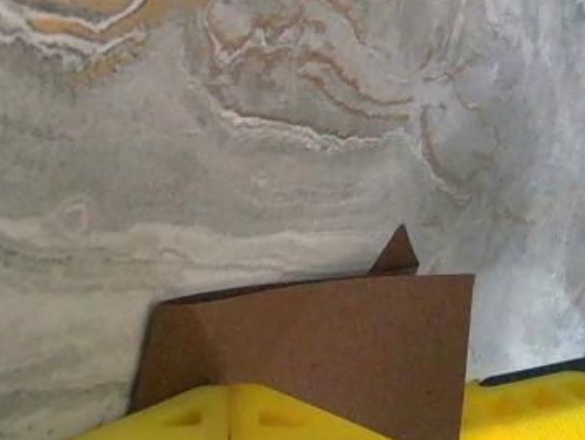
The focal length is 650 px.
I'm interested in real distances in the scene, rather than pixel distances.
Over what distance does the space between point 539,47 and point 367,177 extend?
0.102 m

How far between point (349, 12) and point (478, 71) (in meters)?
0.067

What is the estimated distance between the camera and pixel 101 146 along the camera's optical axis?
6.4 cm

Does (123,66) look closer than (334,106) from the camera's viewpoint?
Yes

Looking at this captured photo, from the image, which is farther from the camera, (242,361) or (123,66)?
(242,361)

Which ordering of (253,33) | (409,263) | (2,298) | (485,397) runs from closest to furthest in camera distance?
1. (2,298)
2. (253,33)
3. (409,263)
4. (485,397)

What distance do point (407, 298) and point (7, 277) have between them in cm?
9.3

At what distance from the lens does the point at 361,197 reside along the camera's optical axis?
0.120m

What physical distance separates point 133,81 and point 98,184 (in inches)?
0.44

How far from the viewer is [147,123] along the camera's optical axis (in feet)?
0.224

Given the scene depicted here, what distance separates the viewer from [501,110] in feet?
0.585

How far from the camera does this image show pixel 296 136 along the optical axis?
9.5cm

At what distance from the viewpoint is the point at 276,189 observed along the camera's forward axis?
0.095m

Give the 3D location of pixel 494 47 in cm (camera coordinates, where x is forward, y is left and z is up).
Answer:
(15.9, -4.8, 4.2)

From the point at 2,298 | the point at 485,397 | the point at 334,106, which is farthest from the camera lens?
the point at 485,397

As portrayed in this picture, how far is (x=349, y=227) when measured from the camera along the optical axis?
11.9 centimetres

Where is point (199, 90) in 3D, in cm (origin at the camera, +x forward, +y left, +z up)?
(7.4, 1.1, 1.5)

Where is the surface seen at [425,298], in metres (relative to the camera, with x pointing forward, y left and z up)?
(0.144, -0.028, -0.017)

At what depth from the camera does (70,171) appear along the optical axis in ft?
0.201

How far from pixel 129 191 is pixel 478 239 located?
0.146m

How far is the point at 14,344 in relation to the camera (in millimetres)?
62

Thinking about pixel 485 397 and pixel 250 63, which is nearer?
pixel 250 63
